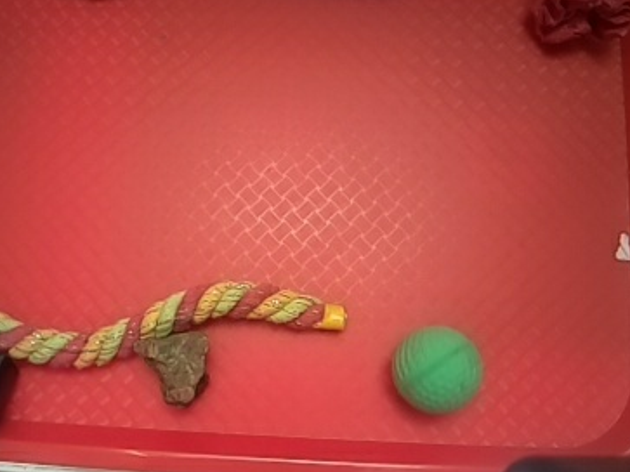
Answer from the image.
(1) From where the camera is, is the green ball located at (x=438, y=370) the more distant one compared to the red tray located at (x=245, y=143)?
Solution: nope
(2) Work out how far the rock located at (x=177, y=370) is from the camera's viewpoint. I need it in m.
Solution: 0.255
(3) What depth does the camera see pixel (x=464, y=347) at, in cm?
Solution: 26.8
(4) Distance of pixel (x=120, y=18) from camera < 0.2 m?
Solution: nope
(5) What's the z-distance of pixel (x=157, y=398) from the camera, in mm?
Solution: 277
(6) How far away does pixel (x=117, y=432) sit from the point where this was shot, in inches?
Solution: 10.6
